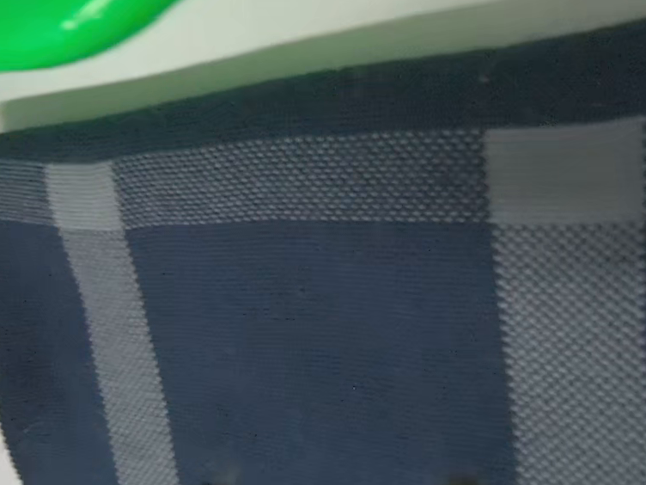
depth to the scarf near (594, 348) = 145 mm
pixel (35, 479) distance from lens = 236 mm
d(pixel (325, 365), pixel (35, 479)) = 146 mm
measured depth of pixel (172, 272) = 179 mm
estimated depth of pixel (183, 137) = 163 mm
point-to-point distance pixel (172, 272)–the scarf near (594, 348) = 116 mm
